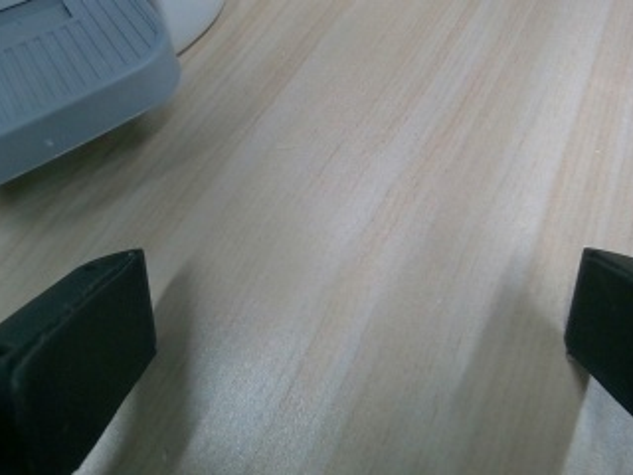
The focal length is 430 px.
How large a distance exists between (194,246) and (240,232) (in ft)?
0.039

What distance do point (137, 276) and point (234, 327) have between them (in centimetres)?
2.9

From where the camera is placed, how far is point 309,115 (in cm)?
12.8

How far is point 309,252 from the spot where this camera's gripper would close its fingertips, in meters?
0.013

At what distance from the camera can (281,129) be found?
0.125m

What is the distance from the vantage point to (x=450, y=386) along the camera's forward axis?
0.094 meters

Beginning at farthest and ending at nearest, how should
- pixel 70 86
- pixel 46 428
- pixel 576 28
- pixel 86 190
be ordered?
pixel 576 28 → pixel 86 190 → pixel 70 86 → pixel 46 428

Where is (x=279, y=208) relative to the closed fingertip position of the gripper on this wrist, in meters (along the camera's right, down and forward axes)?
(-0.019, -0.015, 0.000)

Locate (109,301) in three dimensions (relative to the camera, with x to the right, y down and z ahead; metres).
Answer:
(-0.034, 0.011, 0.071)

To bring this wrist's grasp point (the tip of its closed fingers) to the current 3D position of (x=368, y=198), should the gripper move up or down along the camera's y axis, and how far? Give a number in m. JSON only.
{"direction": "up", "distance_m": 0.018}

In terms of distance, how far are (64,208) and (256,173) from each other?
0.052m

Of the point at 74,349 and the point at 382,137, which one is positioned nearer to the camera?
the point at 74,349

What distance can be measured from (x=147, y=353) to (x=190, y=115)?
7.3 cm

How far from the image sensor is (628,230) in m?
0.111

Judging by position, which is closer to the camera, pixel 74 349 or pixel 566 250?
pixel 74 349

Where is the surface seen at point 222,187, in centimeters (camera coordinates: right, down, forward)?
(-2.5, -1.4, 11.6)

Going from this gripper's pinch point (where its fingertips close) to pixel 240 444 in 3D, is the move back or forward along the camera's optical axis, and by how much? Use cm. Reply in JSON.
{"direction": "back", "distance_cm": 2.5}

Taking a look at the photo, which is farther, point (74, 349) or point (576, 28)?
point (576, 28)

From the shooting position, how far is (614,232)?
0.364ft

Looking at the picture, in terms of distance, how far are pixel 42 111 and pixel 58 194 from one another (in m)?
0.035

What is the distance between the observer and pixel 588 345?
81 mm

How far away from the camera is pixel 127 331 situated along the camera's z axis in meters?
0.076

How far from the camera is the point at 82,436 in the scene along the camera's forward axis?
6.4 cm

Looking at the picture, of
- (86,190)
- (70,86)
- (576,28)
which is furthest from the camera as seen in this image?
(576,28)

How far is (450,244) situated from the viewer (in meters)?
0.109

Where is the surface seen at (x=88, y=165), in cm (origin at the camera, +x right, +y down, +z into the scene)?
(-6.4, -2.0, 12.0)
